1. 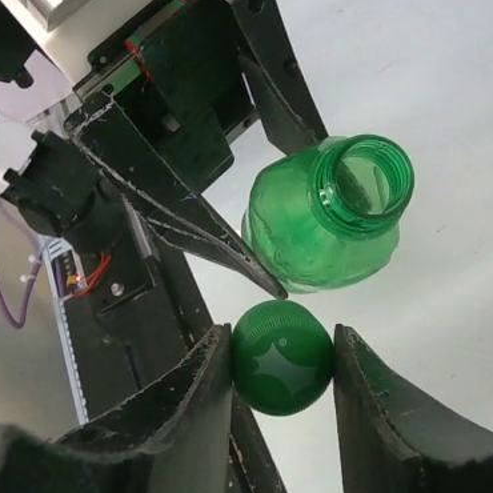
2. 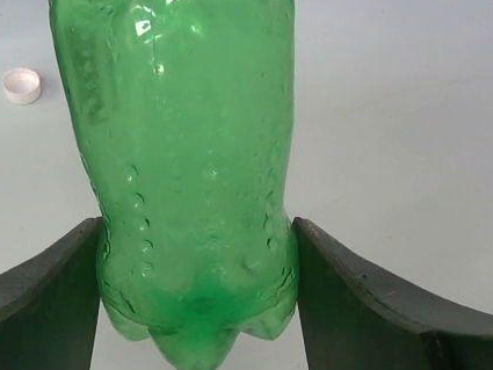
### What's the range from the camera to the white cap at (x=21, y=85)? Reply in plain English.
Close to 39.6 centimeters.

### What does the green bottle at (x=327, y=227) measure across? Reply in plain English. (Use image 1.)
Roughly 5.6 centimeters.

